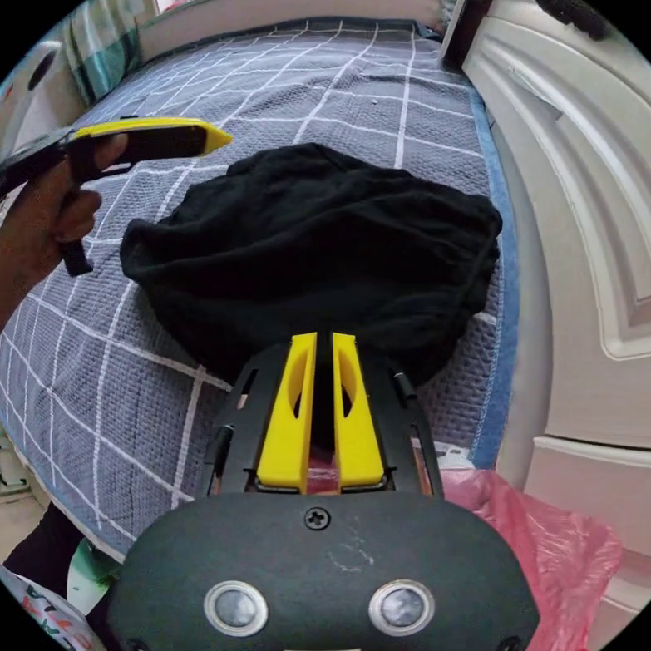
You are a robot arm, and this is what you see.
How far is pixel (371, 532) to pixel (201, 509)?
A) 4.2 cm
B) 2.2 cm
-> A) 4.2 cm
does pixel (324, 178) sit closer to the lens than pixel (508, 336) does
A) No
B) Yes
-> A) No
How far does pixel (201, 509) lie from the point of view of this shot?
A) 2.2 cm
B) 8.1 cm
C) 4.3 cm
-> C) 4.3 cm
